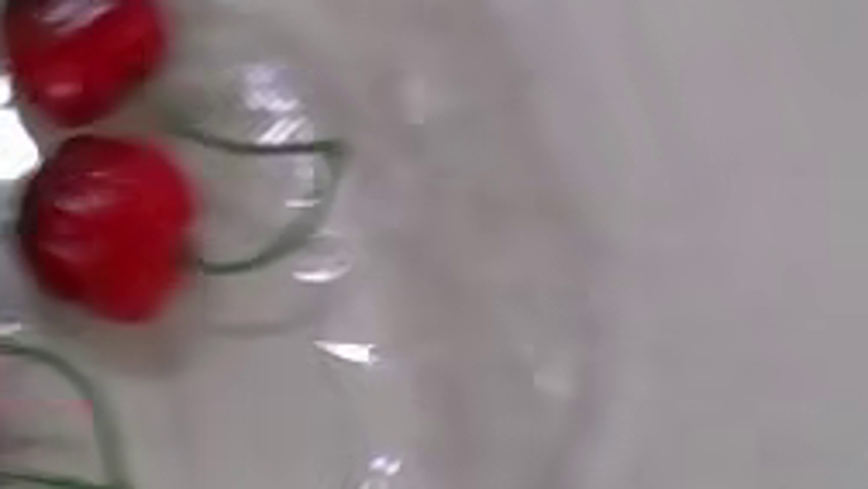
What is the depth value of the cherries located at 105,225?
About 0.233 m
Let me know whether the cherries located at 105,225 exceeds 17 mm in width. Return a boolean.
True
